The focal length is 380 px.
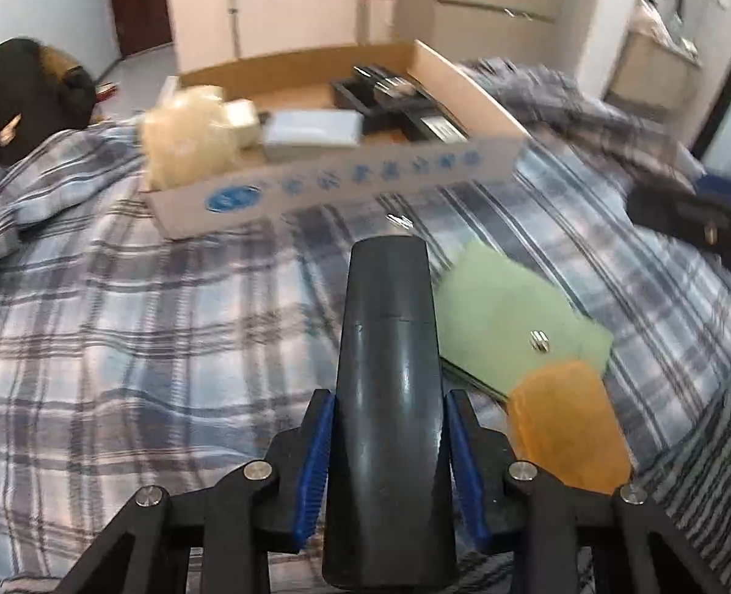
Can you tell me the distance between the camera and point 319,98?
302mm

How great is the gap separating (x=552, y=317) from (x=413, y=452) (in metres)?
0.113

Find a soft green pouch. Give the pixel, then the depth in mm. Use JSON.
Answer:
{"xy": [512, 318], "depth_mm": 168}

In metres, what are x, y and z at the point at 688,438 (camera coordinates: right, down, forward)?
(0.158, 0.070, 0.123)

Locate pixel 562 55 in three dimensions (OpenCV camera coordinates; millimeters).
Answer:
(897, -1139, 1306)

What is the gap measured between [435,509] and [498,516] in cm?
2.8

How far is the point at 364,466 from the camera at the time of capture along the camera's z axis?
3.78 inches

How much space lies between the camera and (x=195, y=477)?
0.389ft

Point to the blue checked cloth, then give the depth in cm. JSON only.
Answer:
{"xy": [115, 349], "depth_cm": 15.1}

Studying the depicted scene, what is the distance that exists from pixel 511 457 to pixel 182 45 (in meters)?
1.764

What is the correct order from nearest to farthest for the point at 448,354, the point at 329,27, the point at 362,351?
the point at 362,351 < the point at 448,354 < the point at 329,27

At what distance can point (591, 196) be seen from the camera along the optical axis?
0.822ft

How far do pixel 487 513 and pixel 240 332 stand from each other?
13.5 cm

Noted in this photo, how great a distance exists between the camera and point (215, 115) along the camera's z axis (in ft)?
0.548

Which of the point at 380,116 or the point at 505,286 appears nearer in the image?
the point at 505,286

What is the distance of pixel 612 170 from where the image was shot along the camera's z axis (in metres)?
0.274

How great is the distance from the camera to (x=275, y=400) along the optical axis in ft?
0.490

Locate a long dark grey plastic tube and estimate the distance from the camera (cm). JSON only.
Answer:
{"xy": [389, 380], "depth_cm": 11.4}

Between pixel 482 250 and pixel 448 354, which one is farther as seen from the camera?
pixel 482 250

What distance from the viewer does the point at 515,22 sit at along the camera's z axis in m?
1.015
